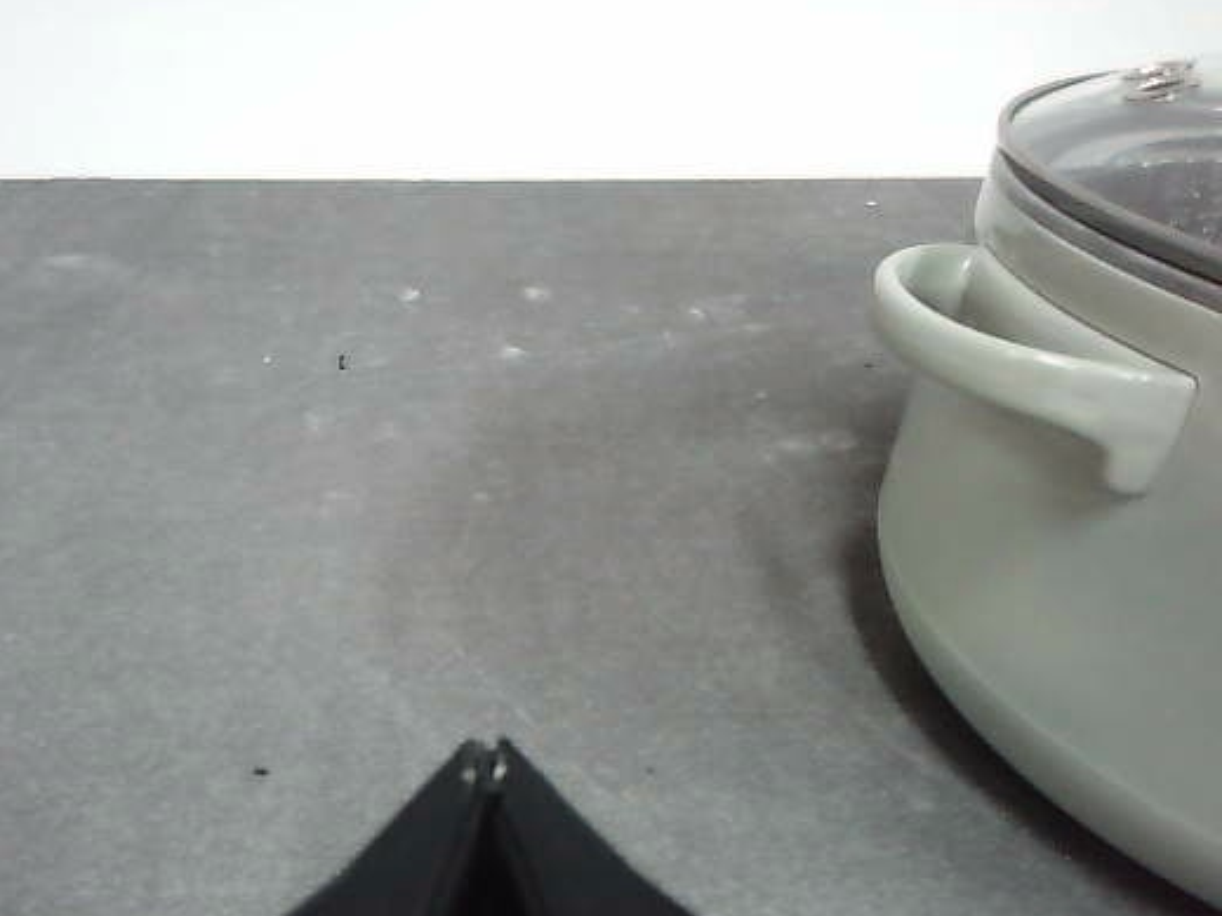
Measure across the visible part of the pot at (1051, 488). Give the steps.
Actual size ≈ 17.6 cm
Edge pixels: (1047, 88), (1047, 794)
Apparent size = 794 - 88 = 706 px
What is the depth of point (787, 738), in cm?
28.7
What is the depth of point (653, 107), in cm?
68.8
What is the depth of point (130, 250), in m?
0.591
